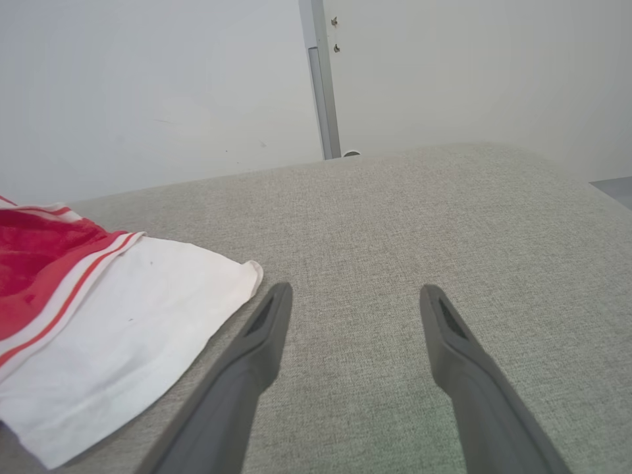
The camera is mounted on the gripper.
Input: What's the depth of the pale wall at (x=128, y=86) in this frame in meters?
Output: 0.506 m, roughly.
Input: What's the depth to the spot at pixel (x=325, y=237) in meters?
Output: Somewhere near 0.239 m.
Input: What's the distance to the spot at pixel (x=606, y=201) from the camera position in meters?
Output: Approximately 0.251 m.
